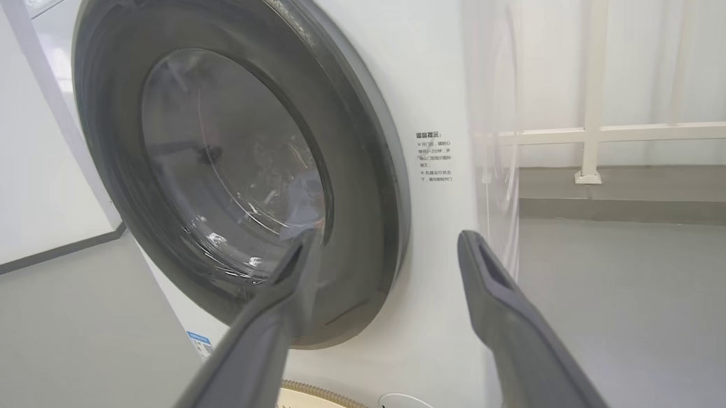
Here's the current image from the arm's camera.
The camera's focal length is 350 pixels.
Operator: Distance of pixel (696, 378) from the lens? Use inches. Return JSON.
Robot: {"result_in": 20.4}
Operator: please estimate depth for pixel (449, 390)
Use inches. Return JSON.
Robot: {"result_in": 16.9}
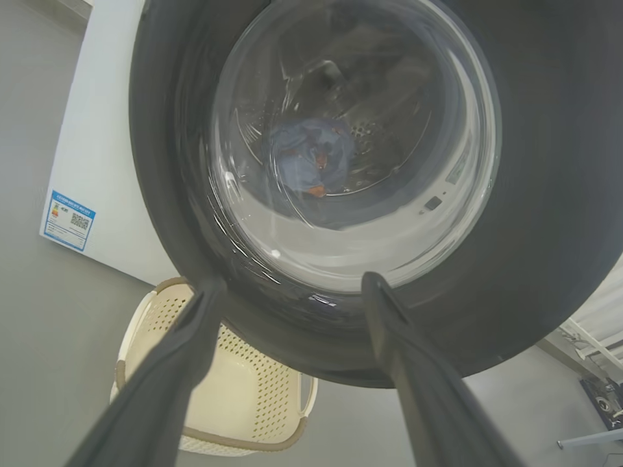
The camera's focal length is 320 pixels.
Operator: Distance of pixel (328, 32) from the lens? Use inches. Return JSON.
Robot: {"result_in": 14.4}
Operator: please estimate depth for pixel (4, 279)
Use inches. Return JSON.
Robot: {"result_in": 18.2}
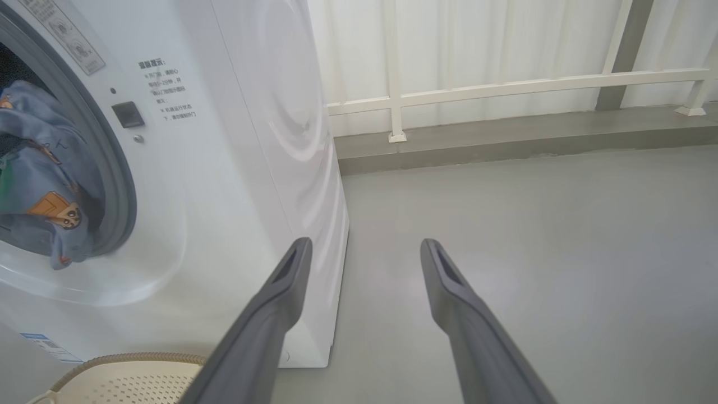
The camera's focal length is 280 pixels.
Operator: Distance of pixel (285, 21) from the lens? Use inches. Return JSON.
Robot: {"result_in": 15.5}
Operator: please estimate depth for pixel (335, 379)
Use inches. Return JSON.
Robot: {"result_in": 19.1}
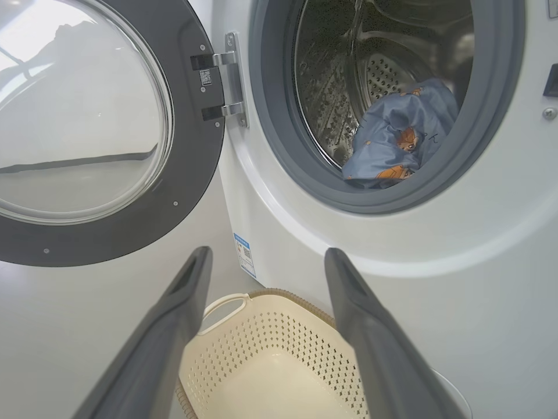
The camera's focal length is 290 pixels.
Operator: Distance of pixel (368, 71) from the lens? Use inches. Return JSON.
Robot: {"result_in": 27.7}
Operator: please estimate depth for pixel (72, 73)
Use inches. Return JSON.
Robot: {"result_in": 13.7}
